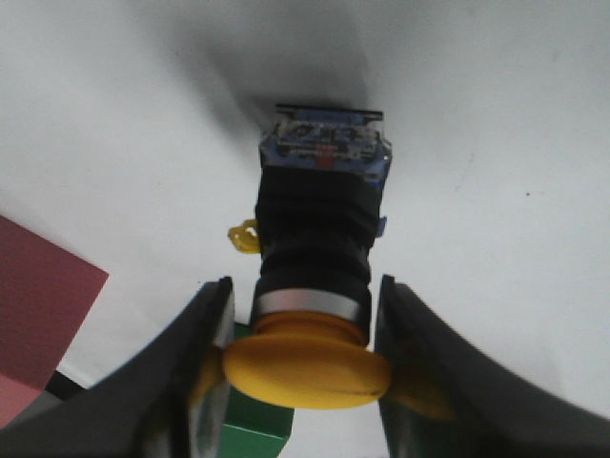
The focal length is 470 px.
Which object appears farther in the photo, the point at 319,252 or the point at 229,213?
the point at 229,213

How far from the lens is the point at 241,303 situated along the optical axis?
0.231 metres

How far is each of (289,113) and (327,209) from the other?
37 millimetres

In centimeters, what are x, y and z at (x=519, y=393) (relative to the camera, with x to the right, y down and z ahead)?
(3.2, 2.7, 7.0)

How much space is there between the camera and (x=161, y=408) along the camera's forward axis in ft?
0.221

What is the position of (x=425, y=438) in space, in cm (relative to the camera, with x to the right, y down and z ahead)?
(2.1, 4.0, 8.2)

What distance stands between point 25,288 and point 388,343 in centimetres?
15.6

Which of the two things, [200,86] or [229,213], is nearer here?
[200,86]

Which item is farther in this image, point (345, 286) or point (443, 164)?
point (443, 164)

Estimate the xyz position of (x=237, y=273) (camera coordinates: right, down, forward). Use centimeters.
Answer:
(-3.1, 3.0, 21.5)

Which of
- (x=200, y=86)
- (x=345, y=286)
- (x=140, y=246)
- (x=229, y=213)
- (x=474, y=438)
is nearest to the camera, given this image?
(x=474, y=438)

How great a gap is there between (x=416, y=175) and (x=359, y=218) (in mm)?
52

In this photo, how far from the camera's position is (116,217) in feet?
0.659

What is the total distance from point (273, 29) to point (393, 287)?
0.080 metres

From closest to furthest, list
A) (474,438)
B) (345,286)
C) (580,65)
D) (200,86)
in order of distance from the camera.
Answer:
(474,438)
(345,286)
(580,65)
(200,86)

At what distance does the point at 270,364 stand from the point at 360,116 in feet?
0.250

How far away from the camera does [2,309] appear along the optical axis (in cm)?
18.1

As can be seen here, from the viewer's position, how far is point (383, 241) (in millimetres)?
186

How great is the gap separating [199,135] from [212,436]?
0.100 meters

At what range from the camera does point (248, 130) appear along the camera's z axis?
16.0 cm

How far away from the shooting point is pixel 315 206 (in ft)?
0.384

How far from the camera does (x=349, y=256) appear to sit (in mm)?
110

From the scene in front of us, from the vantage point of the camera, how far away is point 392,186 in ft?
0.547
